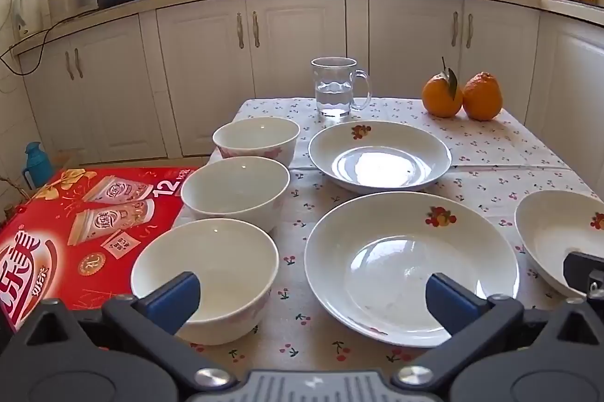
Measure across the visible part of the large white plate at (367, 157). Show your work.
True size ≈ 17.9 cm
Opposite edges: (309, 157), (451, 157)
Apparent size = 451 - 309 = 142 px
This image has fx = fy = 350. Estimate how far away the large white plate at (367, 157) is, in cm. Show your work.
Distance from the camera = focal length × true size / apparent size = 350 × 17.9 / 142 = 44.1 cm
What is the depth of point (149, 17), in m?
1.14
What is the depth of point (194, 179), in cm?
34.7
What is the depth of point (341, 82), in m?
0.56
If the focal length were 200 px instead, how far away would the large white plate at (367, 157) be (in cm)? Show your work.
Distance from the camera = focal length × true size / apparent size = 200 × 17.9 / 142 = 25.2 cm
